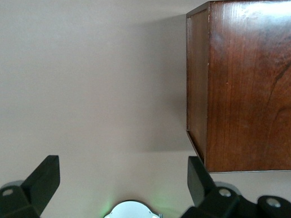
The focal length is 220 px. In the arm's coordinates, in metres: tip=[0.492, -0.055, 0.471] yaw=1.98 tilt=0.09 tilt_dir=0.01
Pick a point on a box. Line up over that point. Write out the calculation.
Box: at (258, 82)
Where the gripper would land: (138, 79)
Error right in the image ~ 0.234 m
Error up in the image ~ 0.020 m
Image right, in the arm's axes = (cos(yaw), sin(yaw)) = (cos(1.98), sin(1.98)) = (-0.398, 0.917)
Image up, in the arm's axes = (-sin(yaw), cos(yaw)) = (-0.917, -0.398)
Move = error right * image right + error up * image up = 0.234 * (-0.398, 0.917) + 0.020 * (-0.917, -0.398) = (-0.111, 0.207) m
Goal = tip + move = (0.492, -0.055) + (-0.111, 0.207) = (0.381, 0.152) m
Length of the move = sqrt((-0.111)**2 + 0.207**2) = 0.235 m
Lined up to begin with (within 0.02 m)? 0.235 >= 0.02, so no
